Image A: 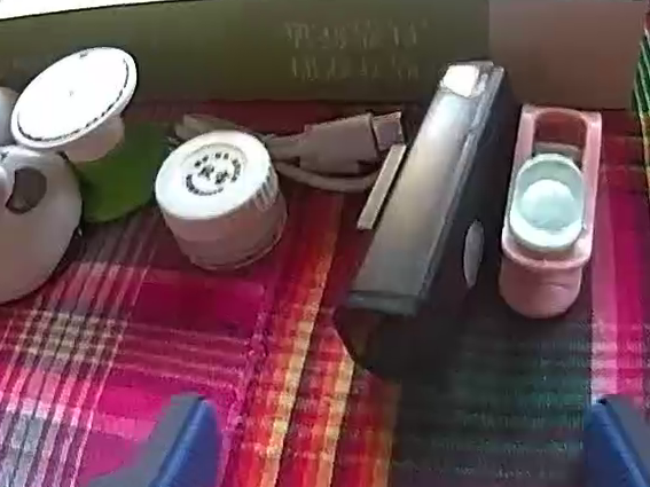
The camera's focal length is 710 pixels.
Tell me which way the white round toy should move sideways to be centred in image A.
Right
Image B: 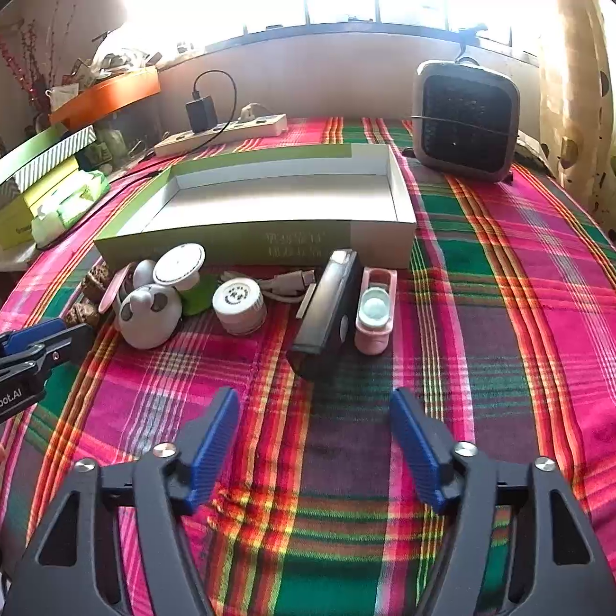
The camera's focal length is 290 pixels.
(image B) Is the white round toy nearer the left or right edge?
Left
